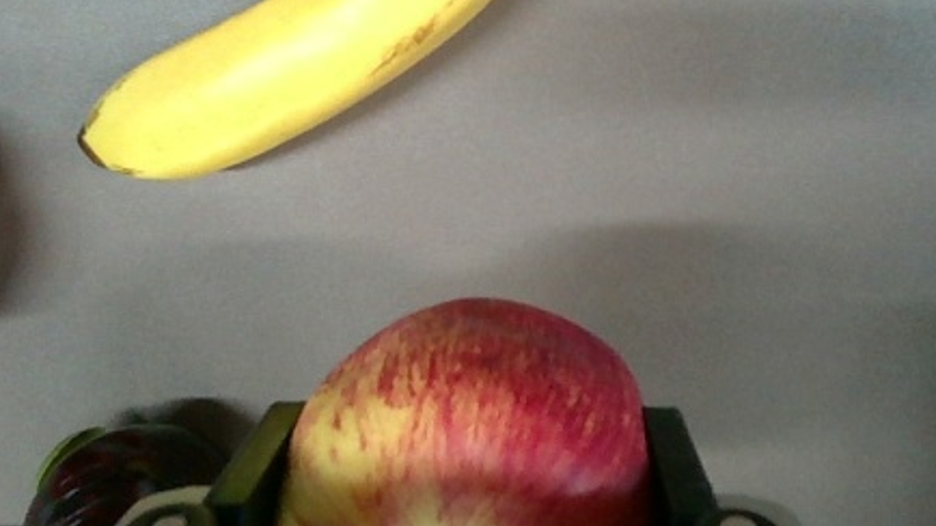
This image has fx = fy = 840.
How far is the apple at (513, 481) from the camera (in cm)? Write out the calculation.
Actual size ≈ 5.7 cm
Endpoints: (287, 481), (650, 481)
Size in pixels = 650 - 287 = 363 px
Depth = focal length · actual size / size in pixels = 840 · 5.7 / 363 = 13.2 cm
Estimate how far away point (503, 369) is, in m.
0.135
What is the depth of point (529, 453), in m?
0.126
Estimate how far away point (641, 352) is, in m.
0.257
